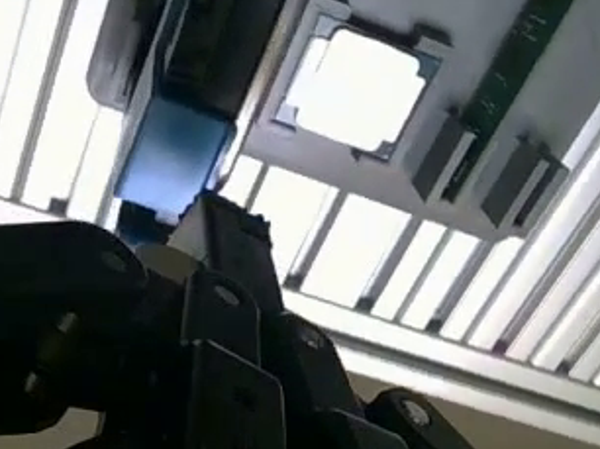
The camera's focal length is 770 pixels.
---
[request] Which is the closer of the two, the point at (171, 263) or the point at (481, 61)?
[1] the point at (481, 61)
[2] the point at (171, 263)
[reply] [2]
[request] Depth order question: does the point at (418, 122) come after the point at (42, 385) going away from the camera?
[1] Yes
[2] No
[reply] [1]
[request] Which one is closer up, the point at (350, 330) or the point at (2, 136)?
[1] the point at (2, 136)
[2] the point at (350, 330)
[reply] [1]
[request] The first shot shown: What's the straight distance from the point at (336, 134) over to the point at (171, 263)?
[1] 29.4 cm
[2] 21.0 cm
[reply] [2]
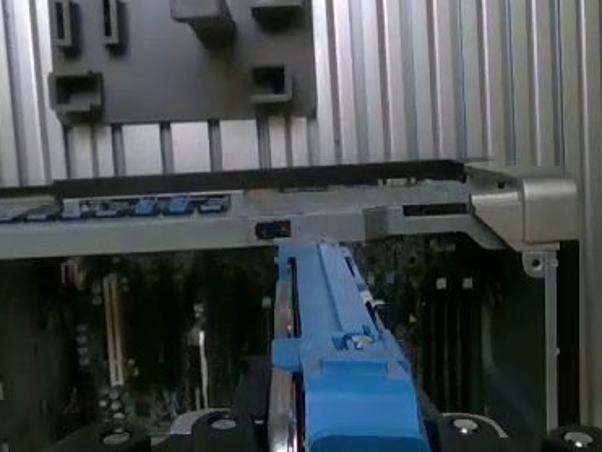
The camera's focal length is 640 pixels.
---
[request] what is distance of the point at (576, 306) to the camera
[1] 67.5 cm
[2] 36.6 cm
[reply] [2]
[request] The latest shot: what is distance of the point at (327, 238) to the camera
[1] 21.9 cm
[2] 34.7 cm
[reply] [2]
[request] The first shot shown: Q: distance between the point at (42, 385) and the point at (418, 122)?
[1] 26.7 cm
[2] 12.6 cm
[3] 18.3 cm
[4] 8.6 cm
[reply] [1]
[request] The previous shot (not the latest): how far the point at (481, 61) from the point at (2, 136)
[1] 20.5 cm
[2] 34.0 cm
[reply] [1]
